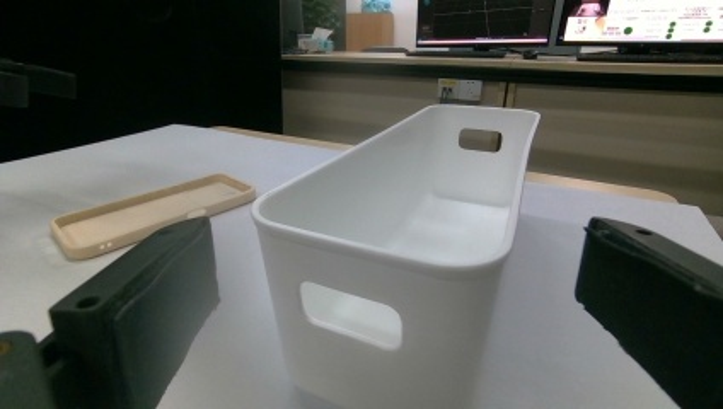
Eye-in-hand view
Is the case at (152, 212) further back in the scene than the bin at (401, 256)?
yep
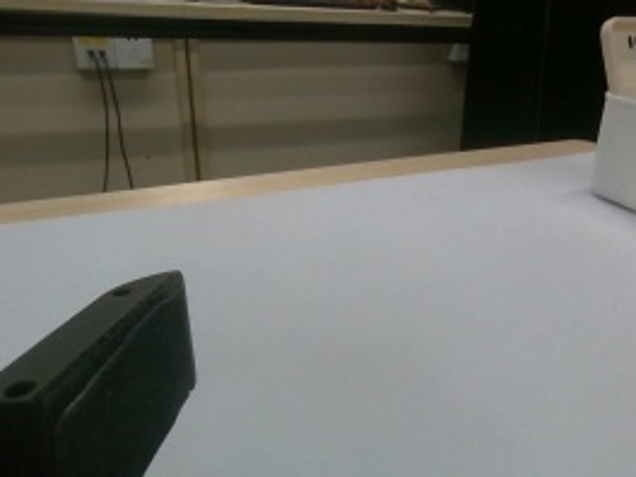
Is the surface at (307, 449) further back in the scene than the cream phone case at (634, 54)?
nope
